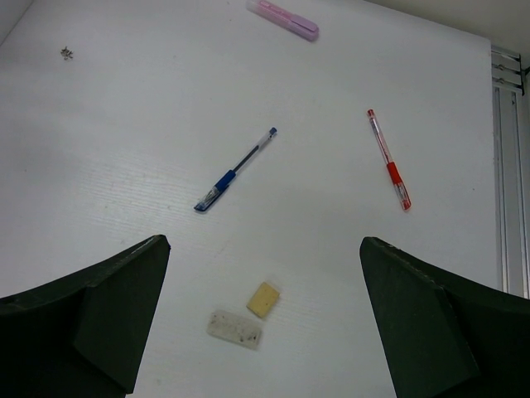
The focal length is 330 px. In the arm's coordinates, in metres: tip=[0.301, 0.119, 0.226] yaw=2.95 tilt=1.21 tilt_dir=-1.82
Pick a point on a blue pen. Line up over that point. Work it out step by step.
Blue pen: pixel (236, 170)
Spot straight below the gripper: (237, 286)
Error right in the picture ≈ -0.004 m
Error up in the picture ≈ 0.137 m
Picture right, in the arm's axes = (cos(yaw), sin(yaw)) = (cos(2.95), sin(2.95)) = (-0.982, 0.190)
Picture up, in the arm's axes = (-sin(yaw), cos(yaw)) = (-0.190, -0.982)
Move = error right · picture right + error up · picture up = -0.004 · (-0.982, 0.190) + 0.137 · (-0.190, -0.982) = (-0.022, -0.135) m
Target = tip + move = (0.301, 0.119) + (-0.022, -0.135) = (0.279, -0.016) m
Distance to move = √((-0.022)² + (-0.135)²) = 0.137 m
Lined up before moving (within 0.02 m)? 0.137 ≥ 0.02, so no
